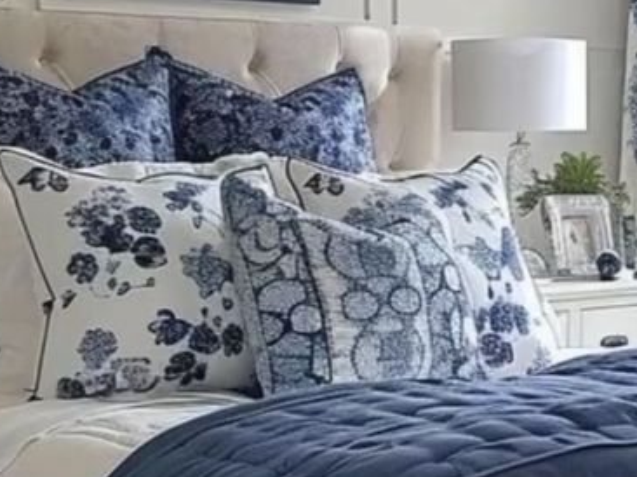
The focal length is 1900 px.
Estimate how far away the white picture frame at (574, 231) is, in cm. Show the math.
Edges: (579, 195), (579, 278)
Actual span ≈ 21.9 cm
Span in the image = 278 - 195 = 83 px
Distance from the camera = focal length · actual span / span in the image = 1900 · 21.9 / 83 = 501.3 cm
